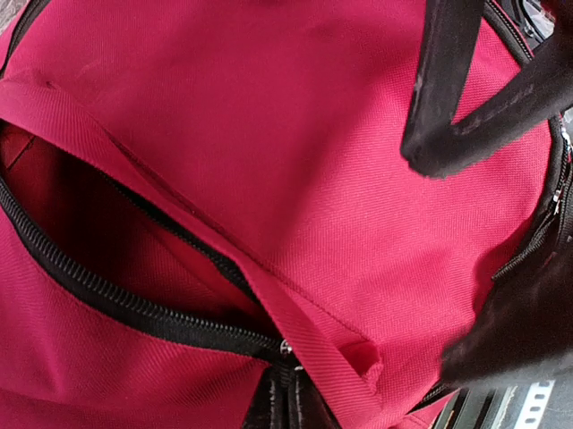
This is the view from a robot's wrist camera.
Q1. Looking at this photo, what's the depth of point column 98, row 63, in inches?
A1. around 4.8 inches

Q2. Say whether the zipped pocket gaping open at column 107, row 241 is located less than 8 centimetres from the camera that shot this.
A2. nope

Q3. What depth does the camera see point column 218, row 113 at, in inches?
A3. around 5.0 inches

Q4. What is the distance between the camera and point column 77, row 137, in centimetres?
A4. around 8.9 centimetres

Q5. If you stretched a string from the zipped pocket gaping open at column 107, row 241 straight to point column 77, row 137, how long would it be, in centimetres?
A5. around 4.4 centimetres

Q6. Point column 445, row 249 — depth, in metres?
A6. around 0.129 metres

